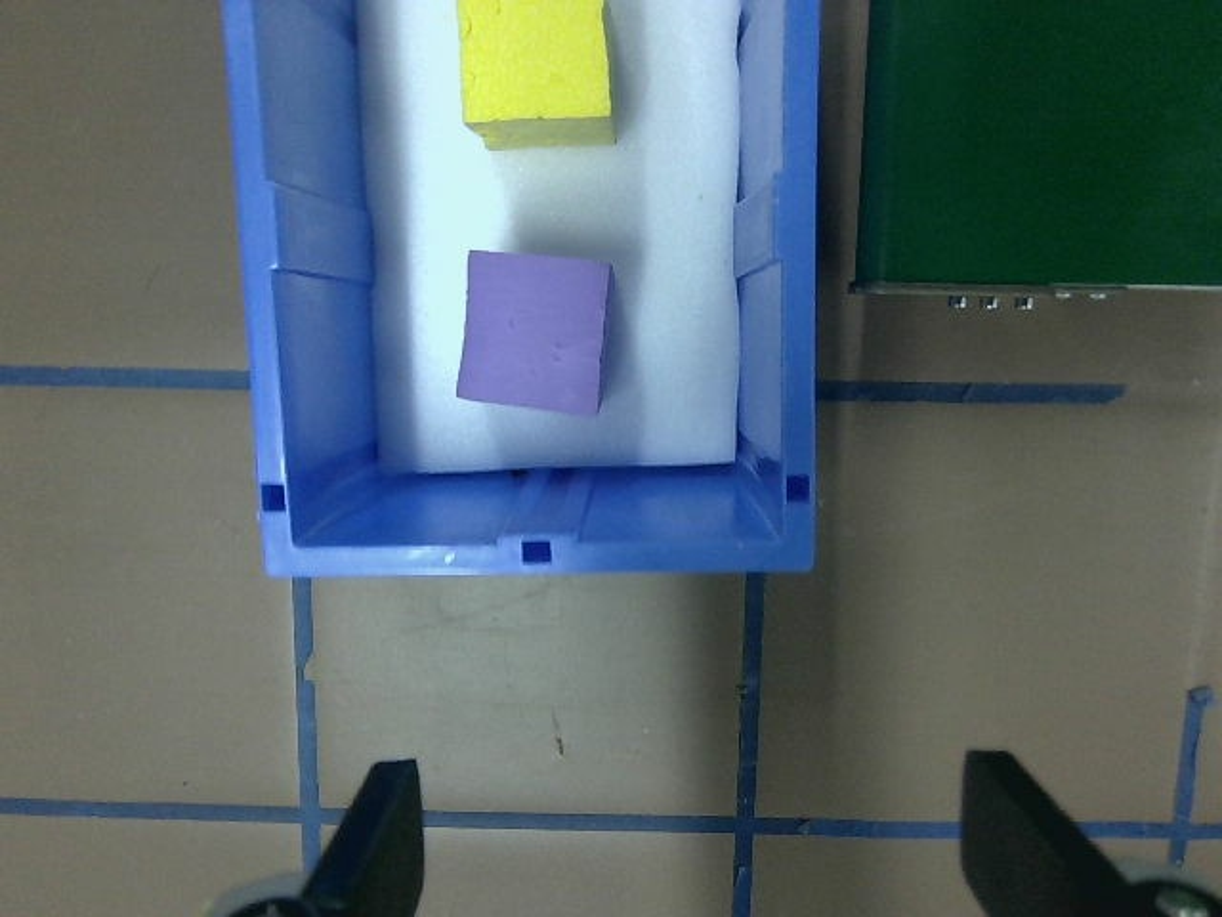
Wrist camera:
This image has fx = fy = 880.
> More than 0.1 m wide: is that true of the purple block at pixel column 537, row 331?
no
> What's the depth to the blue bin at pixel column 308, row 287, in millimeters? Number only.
338
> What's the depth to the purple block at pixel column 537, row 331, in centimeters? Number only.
35.5
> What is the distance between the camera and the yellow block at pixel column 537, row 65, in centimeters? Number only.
33.8
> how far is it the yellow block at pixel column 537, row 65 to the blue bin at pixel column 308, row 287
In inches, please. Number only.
4.8
